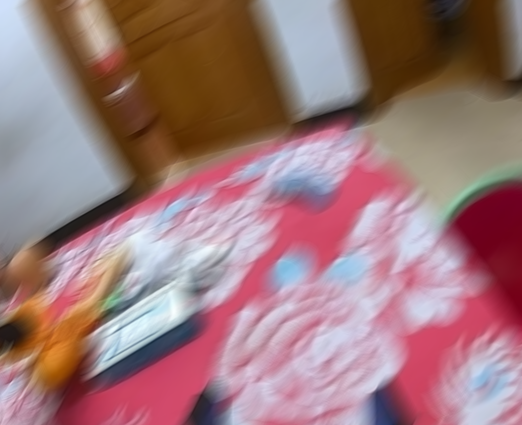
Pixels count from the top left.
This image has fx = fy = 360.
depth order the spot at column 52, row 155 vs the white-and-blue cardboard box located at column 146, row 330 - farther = the spot at column 52, row 155
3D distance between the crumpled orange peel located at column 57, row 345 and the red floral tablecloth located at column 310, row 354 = 0.181 m
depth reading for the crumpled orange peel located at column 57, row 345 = 0.217 m
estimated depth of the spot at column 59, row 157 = 1.780 m
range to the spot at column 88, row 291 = 0.305 m
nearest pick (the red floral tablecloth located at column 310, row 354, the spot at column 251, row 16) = the red floral tablecloth located at column 310, row 354
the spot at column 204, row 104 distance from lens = 2.077 m
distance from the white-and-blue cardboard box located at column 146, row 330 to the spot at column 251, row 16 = 1.651 m
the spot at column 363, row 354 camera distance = 0.179 m
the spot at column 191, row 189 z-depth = 0.446 m
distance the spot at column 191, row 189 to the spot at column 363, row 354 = 0.322 m
